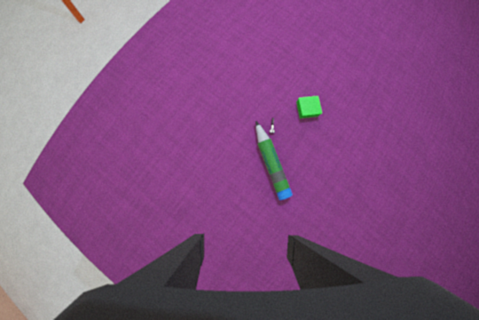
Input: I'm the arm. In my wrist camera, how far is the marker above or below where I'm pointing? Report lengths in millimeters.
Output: Up by 46 mm.
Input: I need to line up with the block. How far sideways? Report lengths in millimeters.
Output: Right by 92 mm.
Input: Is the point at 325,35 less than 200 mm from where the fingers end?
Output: No.
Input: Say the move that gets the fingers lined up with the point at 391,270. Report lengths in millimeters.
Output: Right by 227 mm; down by 112 mm.
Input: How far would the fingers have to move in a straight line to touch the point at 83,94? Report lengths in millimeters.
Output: 337 mm.
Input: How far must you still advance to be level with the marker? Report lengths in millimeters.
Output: 160 mm.
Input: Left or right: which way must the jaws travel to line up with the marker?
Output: Right.
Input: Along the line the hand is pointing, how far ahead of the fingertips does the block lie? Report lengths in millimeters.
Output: 174 mm.
